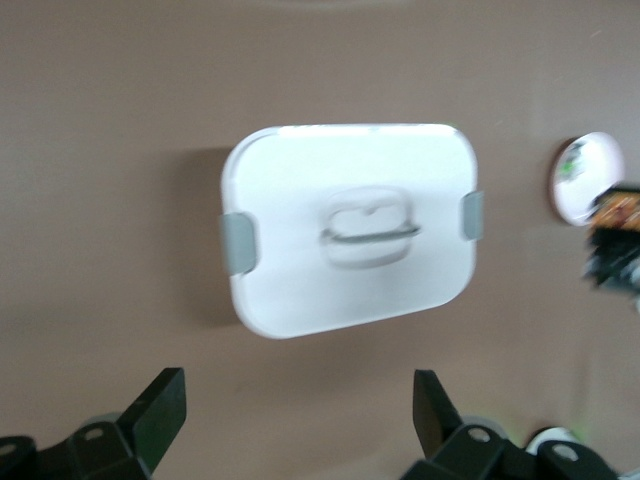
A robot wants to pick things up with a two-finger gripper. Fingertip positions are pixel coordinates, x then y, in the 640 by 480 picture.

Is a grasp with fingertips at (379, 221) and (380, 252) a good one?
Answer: Yes

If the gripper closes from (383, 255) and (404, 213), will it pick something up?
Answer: Yes

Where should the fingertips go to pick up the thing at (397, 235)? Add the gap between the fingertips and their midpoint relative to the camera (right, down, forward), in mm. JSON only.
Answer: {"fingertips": [[380, 224], [381, 249]], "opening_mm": 30, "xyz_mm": [70, -9, 468]}

